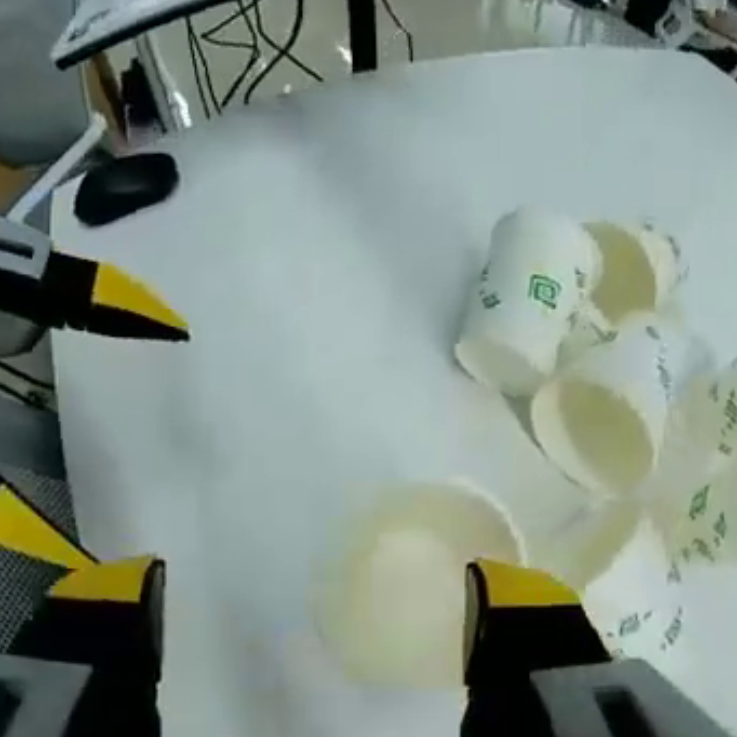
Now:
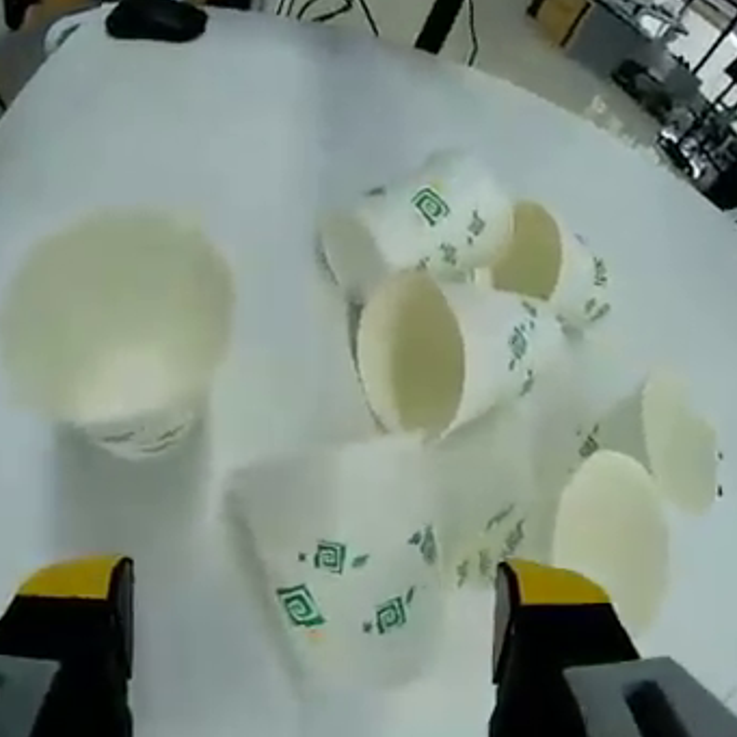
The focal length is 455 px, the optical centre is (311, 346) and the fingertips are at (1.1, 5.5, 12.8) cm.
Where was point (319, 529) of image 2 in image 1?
[616, 612]
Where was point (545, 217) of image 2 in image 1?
[620, 232]
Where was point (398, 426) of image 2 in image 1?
[596, 483]
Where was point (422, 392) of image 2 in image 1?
[610, 453]
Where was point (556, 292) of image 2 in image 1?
[658, 296]
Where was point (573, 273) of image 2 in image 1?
[664, 271]
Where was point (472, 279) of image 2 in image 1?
[600, 335]
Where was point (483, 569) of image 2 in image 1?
[701, 550]
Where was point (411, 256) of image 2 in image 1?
[550, 344]
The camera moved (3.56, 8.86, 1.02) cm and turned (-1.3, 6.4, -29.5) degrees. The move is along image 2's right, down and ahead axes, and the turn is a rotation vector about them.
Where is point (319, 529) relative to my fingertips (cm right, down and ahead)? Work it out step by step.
Same point in image 1: (616, 612)
Lens distortion: too large to triangulate
Depth ≈ 12.4 cm
Right of the camera ≈ 0.2 cm
Down from the camera ≈ 5.3 cm
Offset = (right, down, depth) - fingertips = (0.2, 5.3, 12.4) - (1.1, 5.5, 12.8) = (-0.9, -0.2, -0.4) cm
Between the fingers? yes
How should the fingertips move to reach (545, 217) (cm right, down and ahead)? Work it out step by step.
Same point in image 1: (620, 232)
Lens distortion: too large to triangulate
Depth ≈ 21.5 cm
Right of the camera ≈ 12.7 cm
Down from the camera ≈ -7.0 cm
Offset = (right, down, depth) - fingertips = (12.7, -7.0, 21.5) - (1.1, 5.5, 12.8) = (11.6, -12.5, 8.7) cm
Between the fingers? no
